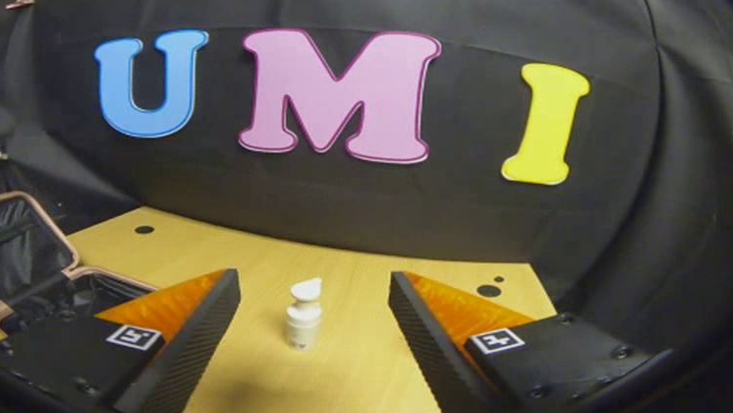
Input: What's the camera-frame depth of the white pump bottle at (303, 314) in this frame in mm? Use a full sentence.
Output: The estimated depth of the white pump bottle at (303, 314) from the camera is 344 millimeters.
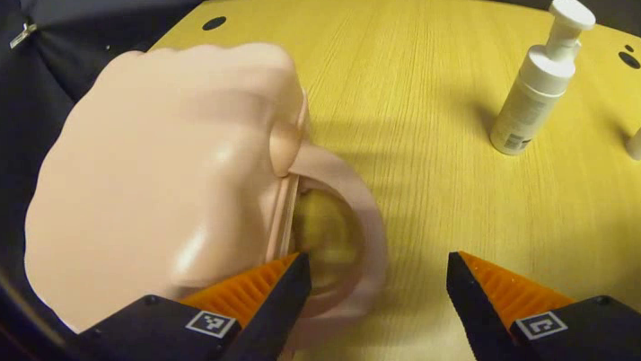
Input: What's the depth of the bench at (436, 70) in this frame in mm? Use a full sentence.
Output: The estimated depth of the bench at (436, 70) from the camera is 313 millimeters.
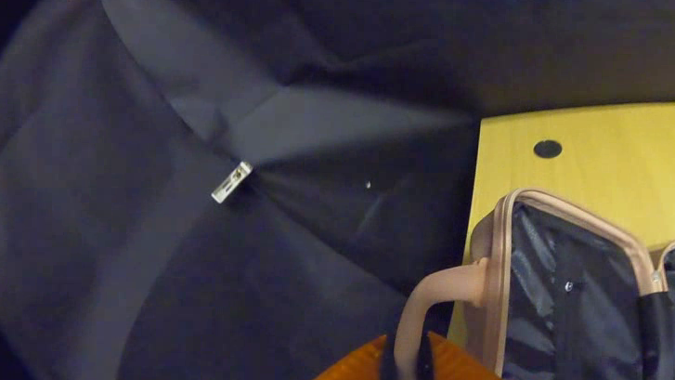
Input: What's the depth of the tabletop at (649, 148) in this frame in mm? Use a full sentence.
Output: The estimated depth of the tabletop at (649, 148) from the camera is 279 millimeters.
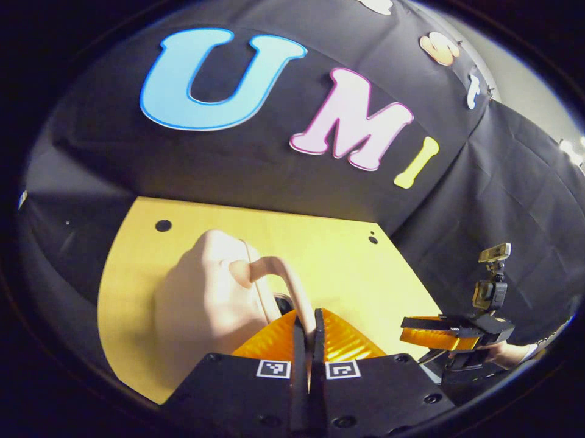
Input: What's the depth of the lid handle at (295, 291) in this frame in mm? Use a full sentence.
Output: The estimated depth of the lid handle at (295, 291) from the camera is 117 millimeters.
